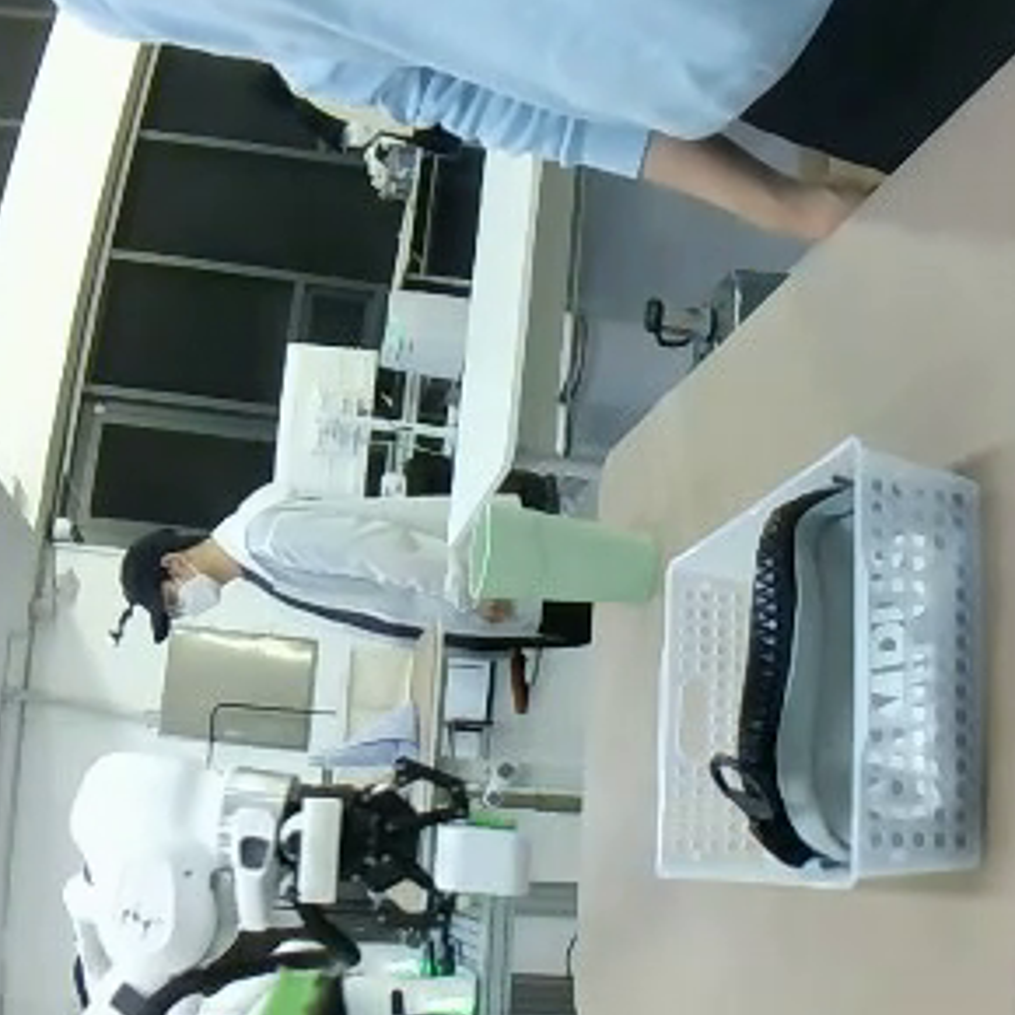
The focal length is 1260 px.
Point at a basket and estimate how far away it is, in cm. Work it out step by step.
Position in the image: (915, 677)
Edge pixels: (822, 463), (822, 887)
Span in pixels = 887 − 463 = 424 px
Physical span ≈ 21.2 cm
Depth = focal length × physical span / span in pixels = 1260 × 21.2 / 424 = 63.0 cm
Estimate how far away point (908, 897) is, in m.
0.642
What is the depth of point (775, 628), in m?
0.617
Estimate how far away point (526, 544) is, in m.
1.091
